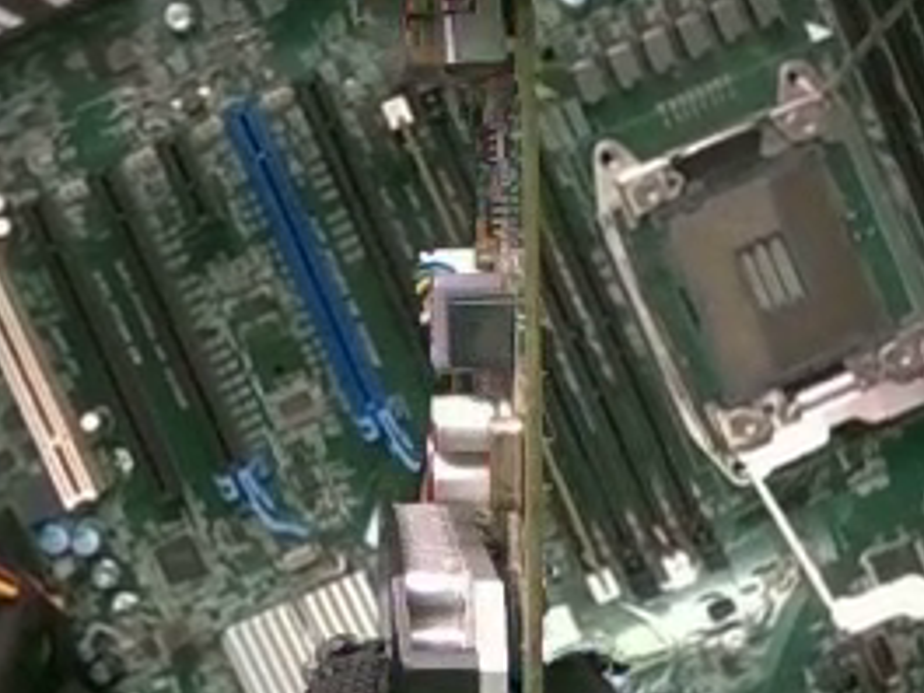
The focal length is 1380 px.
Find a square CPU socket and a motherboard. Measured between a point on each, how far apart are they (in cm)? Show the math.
Square CPU socket: pixel (761, 253), depth ≈ 37.8 cm
Motherboard: pixel (855, 523), depth ≈ 38.5 cm
Gap in the image plane ≈ 8.0 cm
Depth gap = 38.5 - 37.8 = 0.7 cm
Straight-line distance = √(gap in the image plane² + depth gap²) = √(8.0² + 0.7²) = 8.0 cm
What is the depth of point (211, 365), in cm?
38.0
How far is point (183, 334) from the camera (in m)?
0.378
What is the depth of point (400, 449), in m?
0.371
